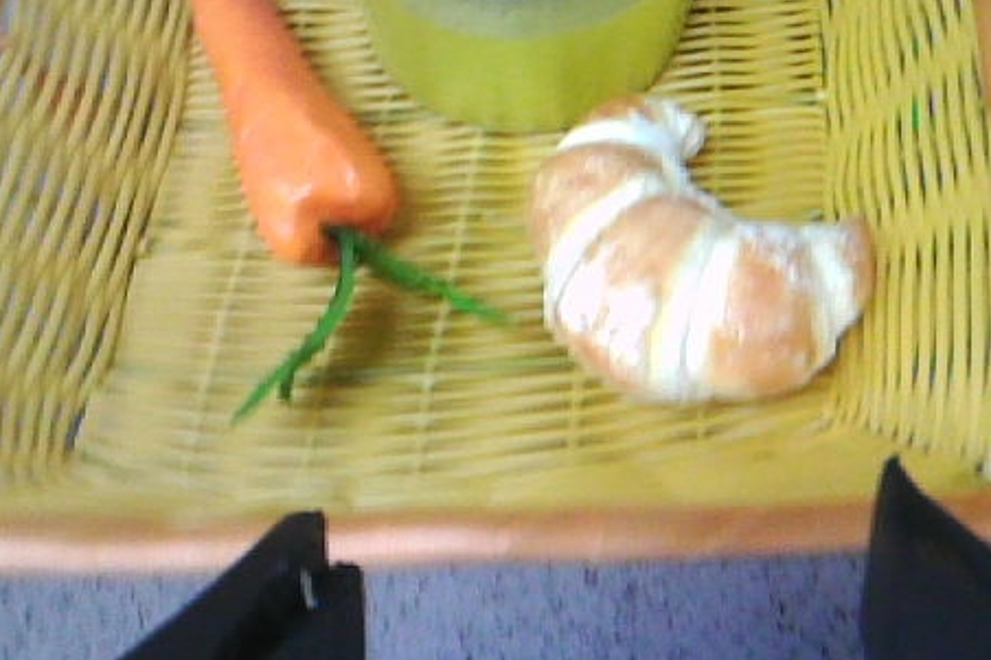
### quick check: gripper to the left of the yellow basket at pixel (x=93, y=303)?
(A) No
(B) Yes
(A)

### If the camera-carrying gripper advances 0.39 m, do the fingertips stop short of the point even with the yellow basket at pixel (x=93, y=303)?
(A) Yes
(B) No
(B)

